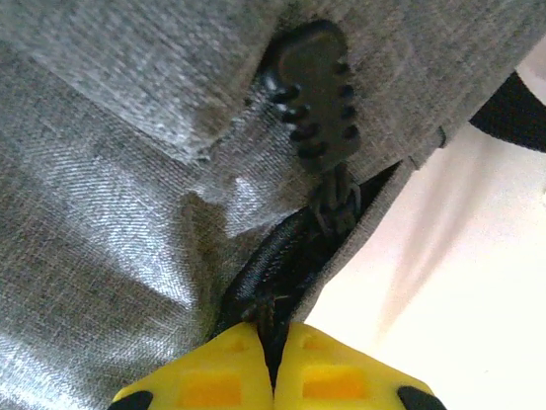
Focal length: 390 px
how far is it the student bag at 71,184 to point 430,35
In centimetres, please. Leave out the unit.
6.8
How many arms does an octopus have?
An octopus has eight arms.
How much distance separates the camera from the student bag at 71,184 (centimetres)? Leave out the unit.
6.9
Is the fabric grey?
Yes, it's grey.
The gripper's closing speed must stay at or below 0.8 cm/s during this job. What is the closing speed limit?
The closing speed limit is 0.8 cm/s.
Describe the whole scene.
A close-up shows grey woven fabric with a black zip and a ridged black pull tab. Two yellow gripper fingers reach in from the bottom edge. A pale surface and part of a black strap are visible on the right.
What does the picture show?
Yellow gripper fingers are at a black zip on a grey fabric item, with a ridged black zip pull hanging nearby.
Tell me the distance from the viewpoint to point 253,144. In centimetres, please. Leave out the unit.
6.5
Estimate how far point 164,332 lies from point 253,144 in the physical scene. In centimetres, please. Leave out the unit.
4.5
